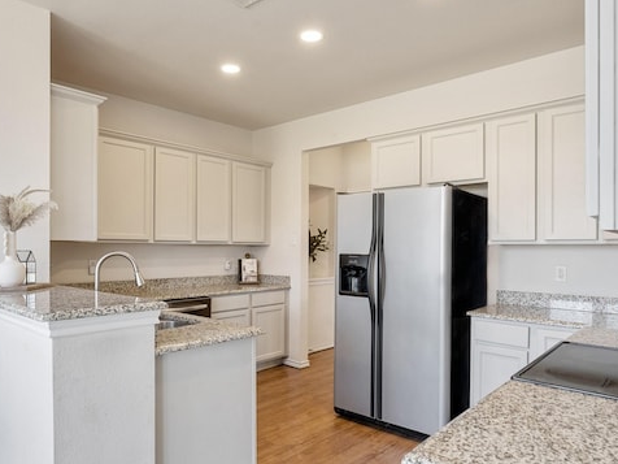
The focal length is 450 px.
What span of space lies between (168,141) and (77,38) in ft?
4.92

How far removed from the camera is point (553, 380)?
1.45 m

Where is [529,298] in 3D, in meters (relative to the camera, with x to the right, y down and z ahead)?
(1.65, 0.50, 3.44)

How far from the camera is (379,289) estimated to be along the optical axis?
3297 mm

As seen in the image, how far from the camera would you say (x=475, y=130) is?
137 inches

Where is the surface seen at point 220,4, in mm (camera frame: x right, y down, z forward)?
(-504, -1282, 2480)

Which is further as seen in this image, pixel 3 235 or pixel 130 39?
pixel 130 39

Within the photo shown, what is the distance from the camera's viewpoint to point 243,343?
2.14 metres

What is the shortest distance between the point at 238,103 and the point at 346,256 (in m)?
1.89

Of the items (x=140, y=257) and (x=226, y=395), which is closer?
(x=226, y=395)

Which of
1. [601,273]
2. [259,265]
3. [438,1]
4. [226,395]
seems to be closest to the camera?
[226,395]

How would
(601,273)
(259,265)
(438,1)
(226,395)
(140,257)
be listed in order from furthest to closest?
(259,265) > (140,257) > (601,273) > (438,1) > (226,395)

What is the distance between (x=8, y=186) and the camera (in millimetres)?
2337

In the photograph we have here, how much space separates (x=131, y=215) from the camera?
3.87 meters

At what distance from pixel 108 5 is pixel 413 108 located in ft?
8.16

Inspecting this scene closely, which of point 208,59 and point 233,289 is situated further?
point 233,289

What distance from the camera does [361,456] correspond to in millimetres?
2867

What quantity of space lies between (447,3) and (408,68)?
90 centimetres

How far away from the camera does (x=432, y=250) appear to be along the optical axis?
9.99 feet

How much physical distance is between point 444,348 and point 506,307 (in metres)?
0.70

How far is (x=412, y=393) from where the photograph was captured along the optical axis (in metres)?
3.12

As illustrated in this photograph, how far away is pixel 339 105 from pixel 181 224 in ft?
6.29

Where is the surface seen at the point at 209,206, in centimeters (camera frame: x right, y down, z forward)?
(-102, -27, 452)
